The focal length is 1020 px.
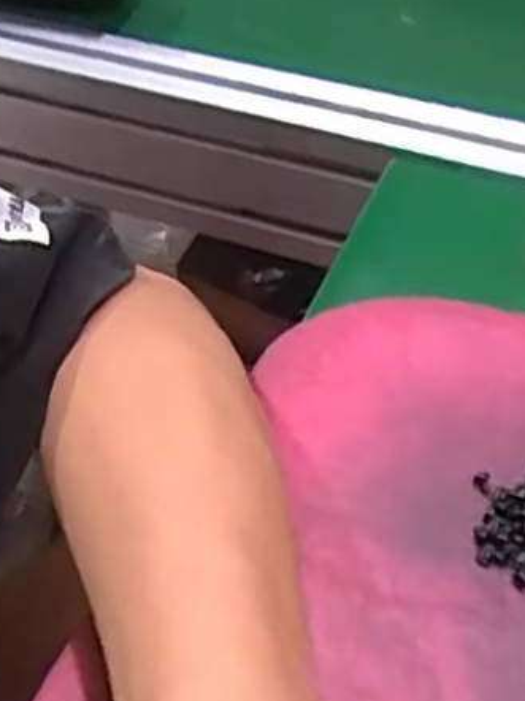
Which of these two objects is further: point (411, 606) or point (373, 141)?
point (373, 141)

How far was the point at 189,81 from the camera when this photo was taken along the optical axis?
49.1 centimetres

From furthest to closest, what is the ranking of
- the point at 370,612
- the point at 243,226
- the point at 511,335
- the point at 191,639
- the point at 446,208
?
1. the point at 243,226
2. the point at 446,208
3. the point at 511,335
4. the point at 370,612
5. the point at 191,639

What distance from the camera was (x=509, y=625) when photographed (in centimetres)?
28.2

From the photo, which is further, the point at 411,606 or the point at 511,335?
the point at 511,335

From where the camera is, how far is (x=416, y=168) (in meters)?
0.449

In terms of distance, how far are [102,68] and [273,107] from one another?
0.306 ft

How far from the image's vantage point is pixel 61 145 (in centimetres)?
53.9

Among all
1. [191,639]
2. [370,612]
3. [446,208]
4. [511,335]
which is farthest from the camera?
[446,208]

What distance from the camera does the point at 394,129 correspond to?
1.518 feet

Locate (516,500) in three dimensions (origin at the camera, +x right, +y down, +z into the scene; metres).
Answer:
(0.075, 0.044, 0.306)

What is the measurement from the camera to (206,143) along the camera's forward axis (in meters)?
0.500

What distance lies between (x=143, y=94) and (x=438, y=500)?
10.87 inches

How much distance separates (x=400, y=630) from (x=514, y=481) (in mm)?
61

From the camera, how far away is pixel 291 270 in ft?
1.725

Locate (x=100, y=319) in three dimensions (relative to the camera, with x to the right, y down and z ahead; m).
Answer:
(-0.048, -0.009, 0.303)

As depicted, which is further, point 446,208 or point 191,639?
point 446,208

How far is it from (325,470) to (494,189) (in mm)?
174

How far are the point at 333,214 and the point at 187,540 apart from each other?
0.988 feet

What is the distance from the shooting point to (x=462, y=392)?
337 millimetres

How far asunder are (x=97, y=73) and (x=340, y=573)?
30.9 cm

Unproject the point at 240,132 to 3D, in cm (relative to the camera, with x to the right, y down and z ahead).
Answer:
(-1.1, -10.4, 48.7)

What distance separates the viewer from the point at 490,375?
0.341 m
